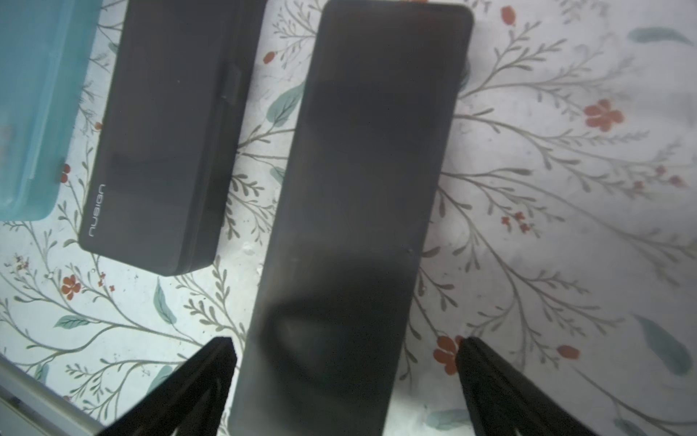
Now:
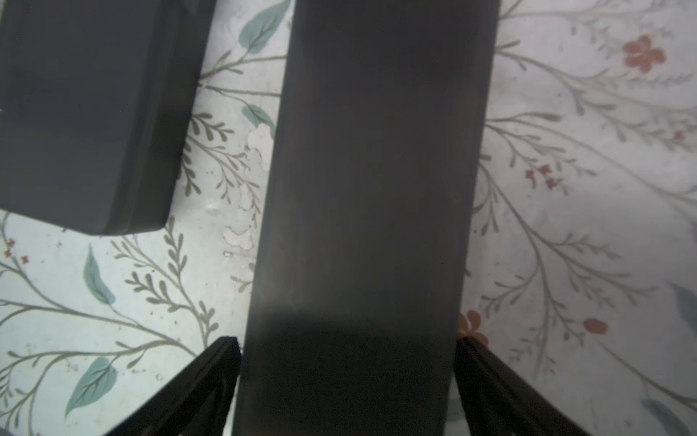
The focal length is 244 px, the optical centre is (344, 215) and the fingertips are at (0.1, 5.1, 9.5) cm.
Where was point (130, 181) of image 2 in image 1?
[191, 235]
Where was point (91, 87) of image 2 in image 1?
[165, 166]
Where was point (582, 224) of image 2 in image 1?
[553, 263]
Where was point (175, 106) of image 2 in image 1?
[221, 171]
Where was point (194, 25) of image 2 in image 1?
[234, 112]
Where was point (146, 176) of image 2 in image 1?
[201, 229]
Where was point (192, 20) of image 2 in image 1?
[233, 109]
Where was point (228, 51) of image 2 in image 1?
[259, 125]
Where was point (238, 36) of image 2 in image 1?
[266, 113]
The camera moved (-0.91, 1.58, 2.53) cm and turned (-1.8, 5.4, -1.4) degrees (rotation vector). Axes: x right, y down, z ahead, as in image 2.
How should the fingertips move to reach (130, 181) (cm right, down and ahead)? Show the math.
Same point in image 1: (191, 235)
Lens distortion: small
With the camera's turn undone = (191, 235) rotated by (1.8, -5.4, 1.4) degrees = (157, 224)
Disparity in y = 224 - 181 = 43 px
Pixels from centre = 224 - 215 = 9 px
Depth = (focal length * move down - pixels from centre * move ahead) / disparity = (244 * 1.58 - 9 * 2.53) / 43 = (385.52 - 22.77) / 43 = 362.75 / 43 = 8.4 cm
Right of the camera = (x - centre x) * depth / focal length = (130 - 344) * 8.4 / 244 = -7.4 cm
Down from the camera = (y - centre y) * depth / focal length = (181 - 215) * 8.4 / 244 = -1.2 cm
Offset = (right, down, depth) - fingertips = (-7.4, -1.2, 8.4) - (0.1, 5.1, 9.5) = (-7.5, -6.3, -1.1) cm
Between the fingers? no
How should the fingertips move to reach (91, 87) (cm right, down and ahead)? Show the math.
Same point in image 1: (165, 166)
Lens distortion: small
With the camera's turn undone = (165, 166) rotated by (1.8, -5.4, 1.4) degrees = (127, 149)
Disparity in y = 149 - 87 = 62 px
Pixels from centre = 149 - 215 = -66 px
Depth = (focal length * move down - pixels from centre * move ahead) / disparity = (244 * 1.58 - (-66) * 2.53) / 62 = (385.52 - (-166.98)) / 62 = 552.5 / 62 = 8.9 cm
Right of the camera ~ -9.3 cm
Down from the camera ~ -4.4 cm
Offset = (right, down, depth) - fingertips = (-9.3, -4.4, 8.9) - (0.1, 5.1, 9.5) = (-9.4, -9.5, -0.6) cm
Between the fingers? no
